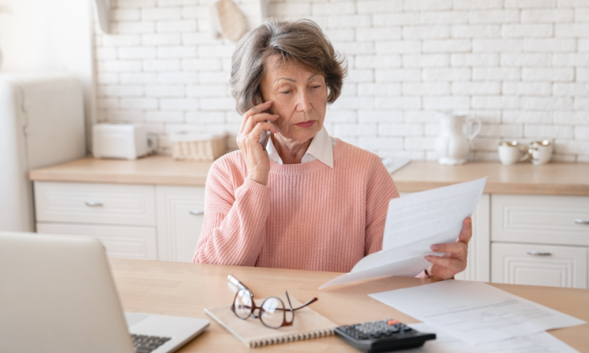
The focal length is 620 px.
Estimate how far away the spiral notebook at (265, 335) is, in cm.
115.7
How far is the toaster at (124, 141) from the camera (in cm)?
343.2
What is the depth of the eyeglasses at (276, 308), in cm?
121.1
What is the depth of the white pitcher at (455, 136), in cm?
298.6
